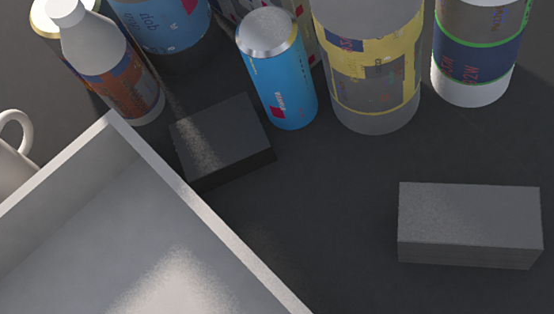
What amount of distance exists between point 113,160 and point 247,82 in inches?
6.29

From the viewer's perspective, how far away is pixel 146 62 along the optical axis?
66.1cm

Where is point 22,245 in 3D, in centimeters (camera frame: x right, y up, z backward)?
(-24.4, -8.5, -56.4)

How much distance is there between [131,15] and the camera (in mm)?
554

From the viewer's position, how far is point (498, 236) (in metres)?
0.439

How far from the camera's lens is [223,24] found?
0.663 m

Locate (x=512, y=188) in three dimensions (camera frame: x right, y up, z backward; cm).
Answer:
(18.5, -2.5, -45.2)

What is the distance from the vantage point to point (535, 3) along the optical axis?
0.593m

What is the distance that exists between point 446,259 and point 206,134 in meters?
0.249

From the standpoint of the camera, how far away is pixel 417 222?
0.456 metres

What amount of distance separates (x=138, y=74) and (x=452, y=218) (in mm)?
324

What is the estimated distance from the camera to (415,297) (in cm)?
49.3

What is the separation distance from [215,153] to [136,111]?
0.351 feet

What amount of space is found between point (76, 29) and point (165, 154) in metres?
0.158

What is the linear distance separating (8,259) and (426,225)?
392mm

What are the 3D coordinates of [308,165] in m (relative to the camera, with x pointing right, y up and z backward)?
(0.030, -0.008, -0.566)

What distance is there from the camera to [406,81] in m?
0.497

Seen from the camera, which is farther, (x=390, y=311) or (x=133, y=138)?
(x=133, y=138)

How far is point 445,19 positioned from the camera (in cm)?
46.9
